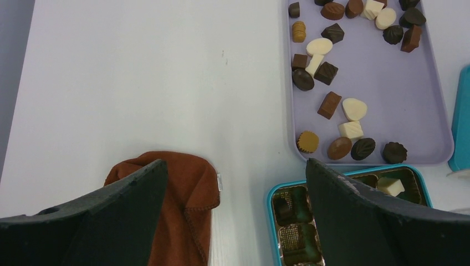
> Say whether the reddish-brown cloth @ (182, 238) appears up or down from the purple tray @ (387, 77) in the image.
down
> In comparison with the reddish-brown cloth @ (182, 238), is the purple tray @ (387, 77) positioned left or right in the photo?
right
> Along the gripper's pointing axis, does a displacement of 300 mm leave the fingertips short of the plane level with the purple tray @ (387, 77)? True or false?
false
